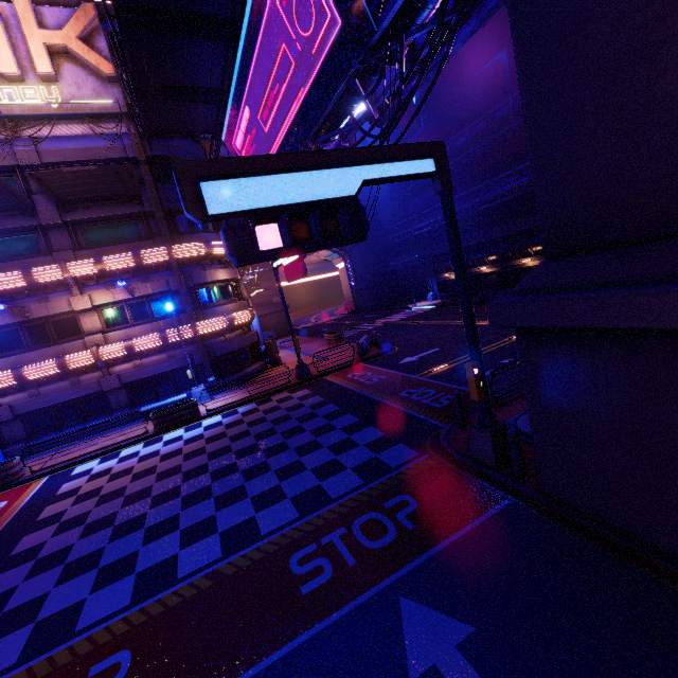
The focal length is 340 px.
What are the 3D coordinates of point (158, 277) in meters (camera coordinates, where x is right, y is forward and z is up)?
(-10.79, 20.25, 3.70)

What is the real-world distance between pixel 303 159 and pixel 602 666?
321 inches

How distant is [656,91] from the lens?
13.0 ft

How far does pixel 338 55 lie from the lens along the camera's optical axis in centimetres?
980

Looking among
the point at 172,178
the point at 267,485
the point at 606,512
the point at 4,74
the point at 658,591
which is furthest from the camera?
the point at 172,178

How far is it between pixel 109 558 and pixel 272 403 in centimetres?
979

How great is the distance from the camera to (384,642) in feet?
16.0

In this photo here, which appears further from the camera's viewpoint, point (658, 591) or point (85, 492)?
point (85, 492)

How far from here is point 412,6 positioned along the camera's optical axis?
8305 mm

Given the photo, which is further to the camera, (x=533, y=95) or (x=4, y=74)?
(x=4, y=74)

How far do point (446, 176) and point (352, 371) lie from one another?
1395 centimetres

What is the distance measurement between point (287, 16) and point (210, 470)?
1482cm

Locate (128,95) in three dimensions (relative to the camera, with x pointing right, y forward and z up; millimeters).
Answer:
(-8365, 13484, 9671)

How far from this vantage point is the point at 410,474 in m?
8.68

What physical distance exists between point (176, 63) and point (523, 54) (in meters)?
15.6

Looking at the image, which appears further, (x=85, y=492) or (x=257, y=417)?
(x=257, y=417)

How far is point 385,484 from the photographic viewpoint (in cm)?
851

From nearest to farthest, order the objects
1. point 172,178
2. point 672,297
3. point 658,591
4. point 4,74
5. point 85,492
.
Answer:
point 672,297
point 658,591
point 85,492
point 4,74
point 172,178

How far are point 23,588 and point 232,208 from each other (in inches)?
399

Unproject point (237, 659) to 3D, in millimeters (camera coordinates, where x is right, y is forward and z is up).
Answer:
(-1538, 5152, -4871)

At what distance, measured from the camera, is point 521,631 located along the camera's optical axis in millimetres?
4586

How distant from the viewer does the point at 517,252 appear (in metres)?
31.7

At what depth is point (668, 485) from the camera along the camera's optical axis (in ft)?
15.2
